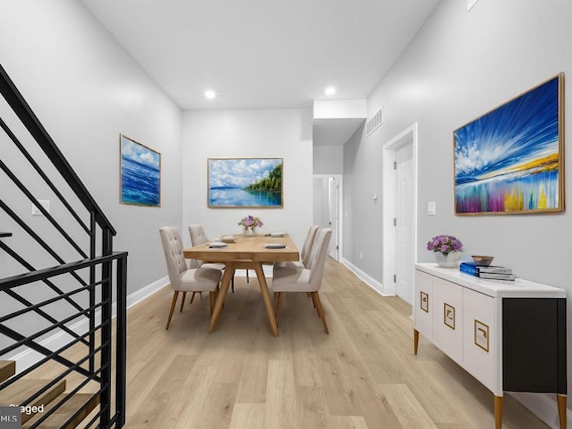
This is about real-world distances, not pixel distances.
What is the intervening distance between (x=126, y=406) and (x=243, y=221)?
300 centimetres

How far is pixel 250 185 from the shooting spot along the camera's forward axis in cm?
498

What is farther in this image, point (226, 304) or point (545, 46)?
point (226, 304)

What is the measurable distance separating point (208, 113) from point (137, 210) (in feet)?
7.48

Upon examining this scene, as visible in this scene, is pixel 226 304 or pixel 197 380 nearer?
pixel 197 380

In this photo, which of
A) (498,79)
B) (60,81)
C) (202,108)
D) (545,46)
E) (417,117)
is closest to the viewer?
(545,46)

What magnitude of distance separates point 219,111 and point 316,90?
1680 millimetres

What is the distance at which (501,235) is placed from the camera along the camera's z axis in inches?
75.4

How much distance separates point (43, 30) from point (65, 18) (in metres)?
0.31

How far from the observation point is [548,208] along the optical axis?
157 cm

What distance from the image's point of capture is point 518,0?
1.78m

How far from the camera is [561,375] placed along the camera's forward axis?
1446mm

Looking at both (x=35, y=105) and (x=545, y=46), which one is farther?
(x=35, y=105)

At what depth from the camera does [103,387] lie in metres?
1.27

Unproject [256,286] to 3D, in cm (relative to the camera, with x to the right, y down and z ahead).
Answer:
(-43, 102, 433)

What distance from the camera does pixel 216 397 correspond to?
170 centimetres

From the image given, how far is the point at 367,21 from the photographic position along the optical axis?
2866 millimetres

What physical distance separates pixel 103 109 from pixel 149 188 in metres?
1.18

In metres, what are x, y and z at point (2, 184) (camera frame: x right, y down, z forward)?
(-1.73, -0.18, 1.79)

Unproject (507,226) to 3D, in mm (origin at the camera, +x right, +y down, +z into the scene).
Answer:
(1304, 69, 1864)

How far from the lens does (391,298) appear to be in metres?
3.76

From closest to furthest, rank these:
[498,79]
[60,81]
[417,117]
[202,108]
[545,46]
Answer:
[545,46]
[498,79]
[60,81]
[417,117]
[202,108]

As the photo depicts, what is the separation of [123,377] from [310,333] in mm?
1593
